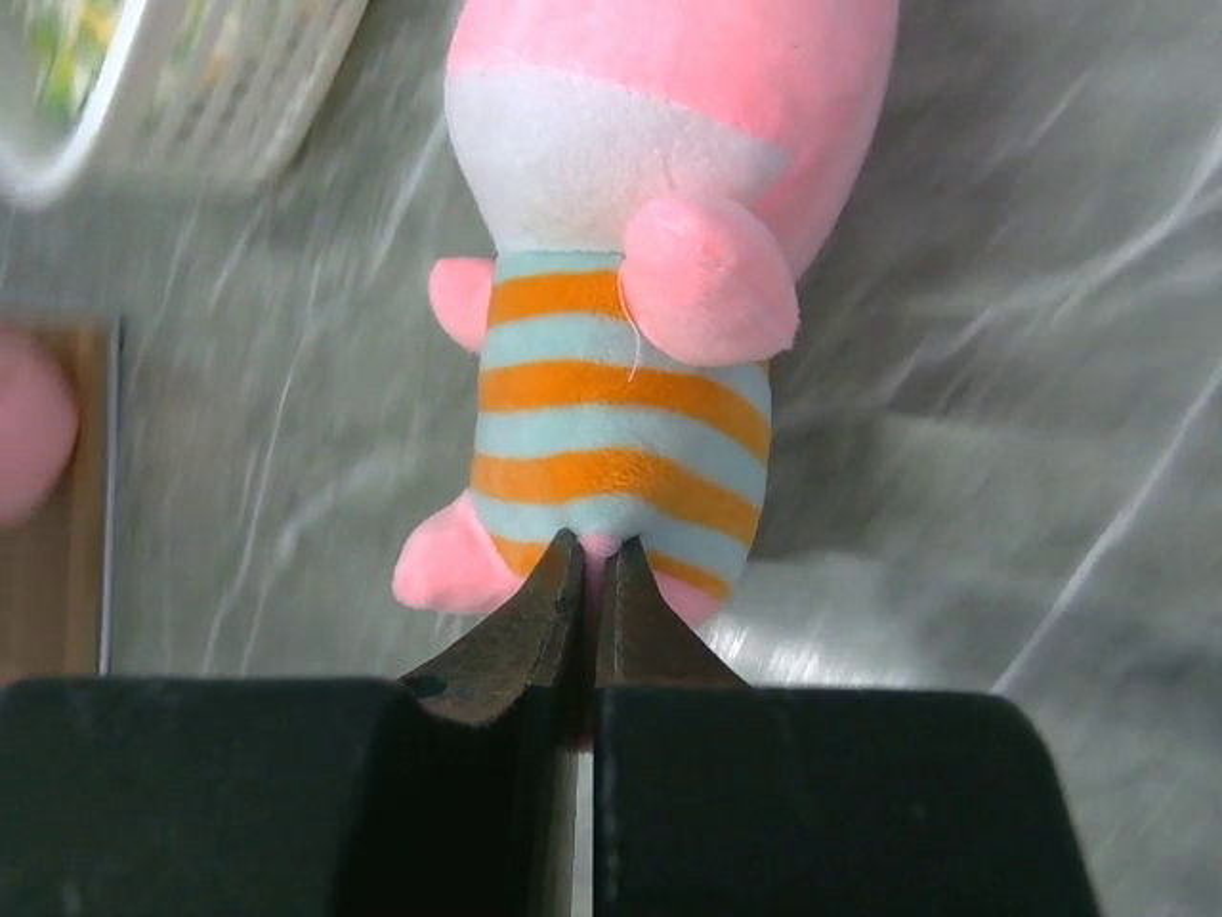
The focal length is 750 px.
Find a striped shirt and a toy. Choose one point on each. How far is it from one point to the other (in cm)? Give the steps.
Striped shirt: at (608, 440), depth: about 14.1 cm
Toy: at (659, 151), depth: about 12.6 cm
Offset across the image: about 4.9 cm
Depth offset = 14.1 - 12.6 = 1.5 cm
Total distance = sqrt(offset across the image^2 + depth offset^2) = sqrt(4.9^2 + 1.5^2) = 5.1 cm
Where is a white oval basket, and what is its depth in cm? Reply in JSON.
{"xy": [205, 90], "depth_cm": 26.4}
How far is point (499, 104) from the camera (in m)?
0.135
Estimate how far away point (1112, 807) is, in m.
0.163
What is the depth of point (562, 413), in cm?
14.5
